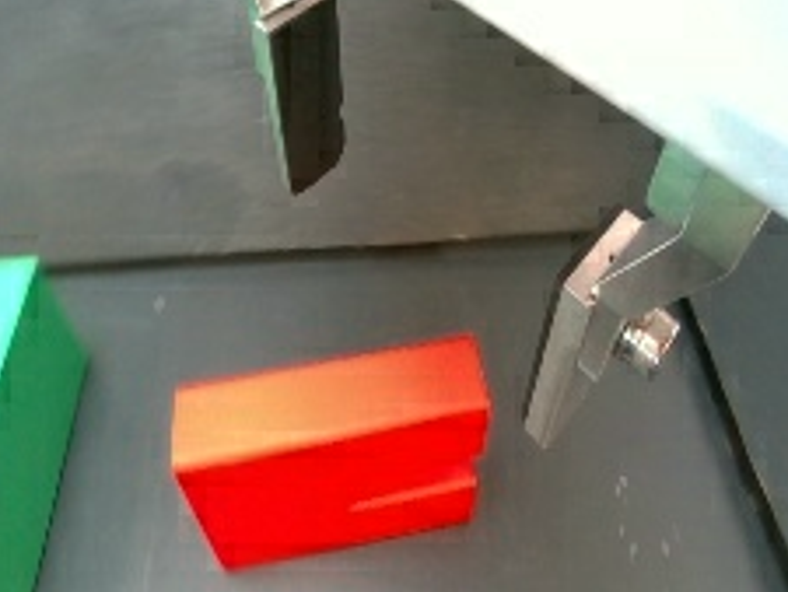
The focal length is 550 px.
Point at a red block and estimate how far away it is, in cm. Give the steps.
Position in the image: (316, 457)
Edges: (179, 482), (486, 426)
Size in pixels = √((486 − 179)² + (482 − 426)²) = 312 px
Actual size ≈ 9.9 cm
Distance = focal length × actual size ÷ size in pixels = 550 × 9.9 ÷ 312 = 17.5 cm
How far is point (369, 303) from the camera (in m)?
0.279
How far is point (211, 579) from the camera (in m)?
0.215
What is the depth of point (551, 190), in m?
0.284
